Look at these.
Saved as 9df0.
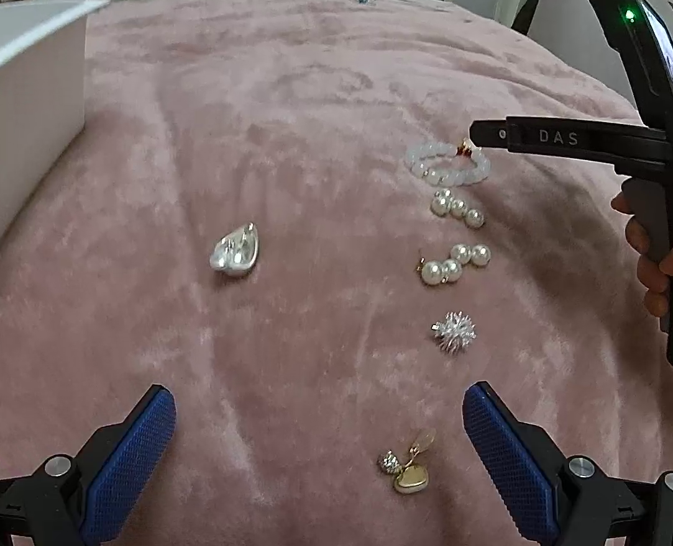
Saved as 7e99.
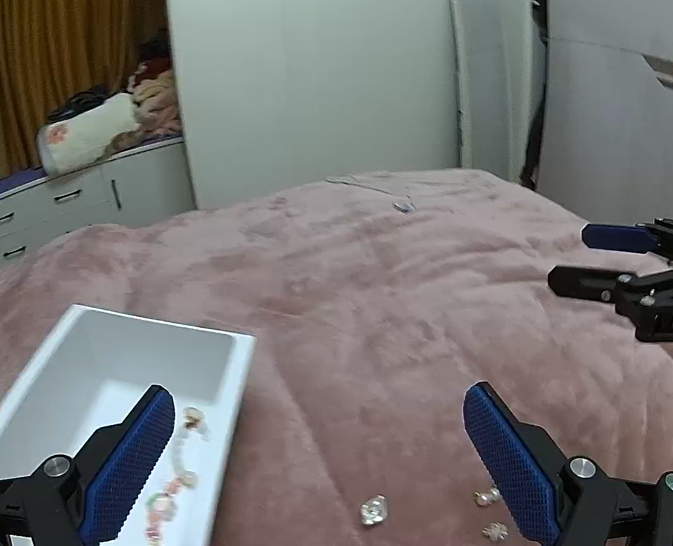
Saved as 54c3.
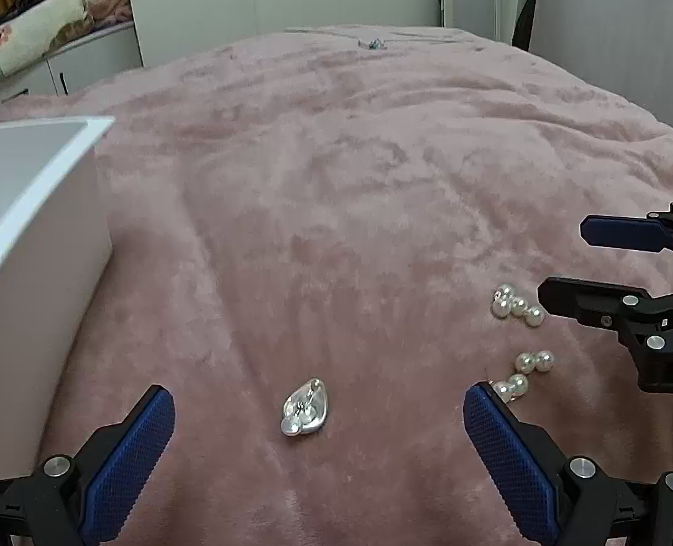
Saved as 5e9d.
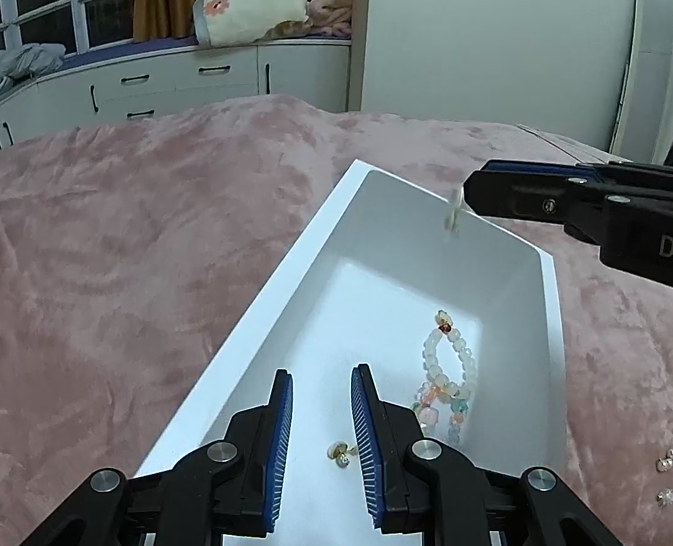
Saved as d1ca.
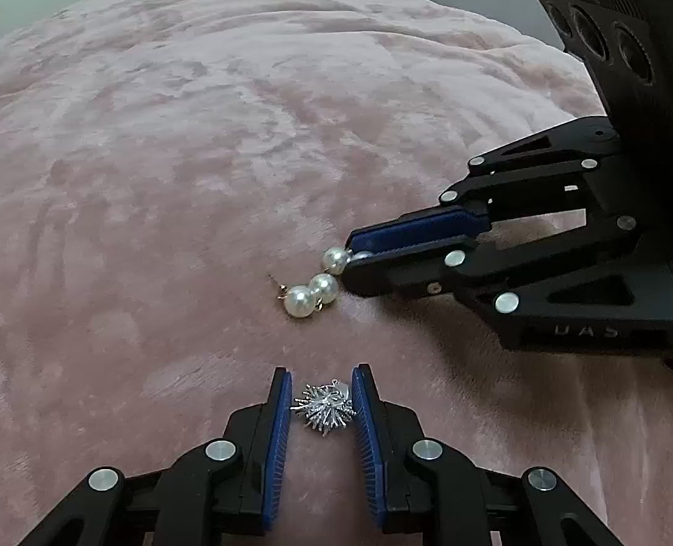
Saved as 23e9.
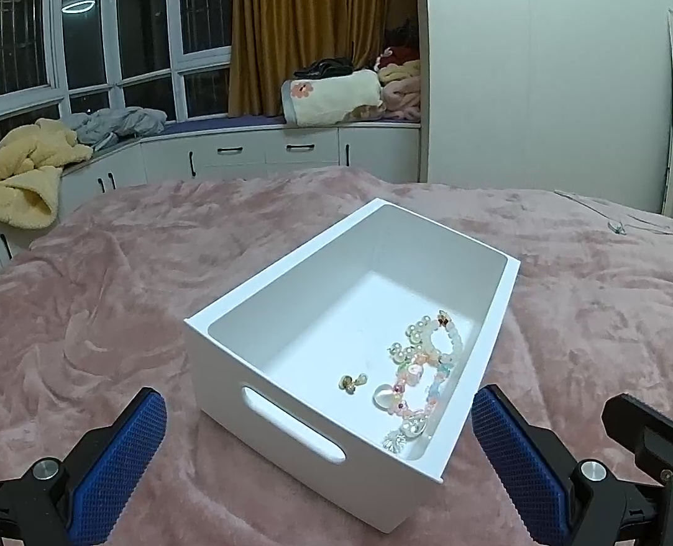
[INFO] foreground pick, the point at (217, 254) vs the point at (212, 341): The point at (212, 341).
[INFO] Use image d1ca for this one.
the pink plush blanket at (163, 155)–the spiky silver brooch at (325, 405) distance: 149mm.
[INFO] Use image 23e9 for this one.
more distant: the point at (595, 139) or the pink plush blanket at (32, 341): The point at (595, 139).
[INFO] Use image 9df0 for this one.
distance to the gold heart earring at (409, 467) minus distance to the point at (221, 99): -137mm.
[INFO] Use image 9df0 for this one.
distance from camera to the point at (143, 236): 166mm.
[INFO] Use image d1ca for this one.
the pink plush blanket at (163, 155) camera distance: 178mm.
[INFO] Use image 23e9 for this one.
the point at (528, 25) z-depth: 1053mm.
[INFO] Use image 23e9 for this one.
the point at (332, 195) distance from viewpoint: 681mm.
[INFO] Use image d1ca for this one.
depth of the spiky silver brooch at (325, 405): 115mm.
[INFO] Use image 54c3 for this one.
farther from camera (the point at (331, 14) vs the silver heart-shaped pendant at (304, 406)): The point at (331, 14).
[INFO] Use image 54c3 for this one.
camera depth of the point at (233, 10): 976mm.
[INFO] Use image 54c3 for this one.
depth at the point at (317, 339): 192mm.
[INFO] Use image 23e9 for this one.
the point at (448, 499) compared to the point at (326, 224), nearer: The point at (448, 499).
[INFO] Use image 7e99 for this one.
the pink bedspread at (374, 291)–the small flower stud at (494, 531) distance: 359mm.
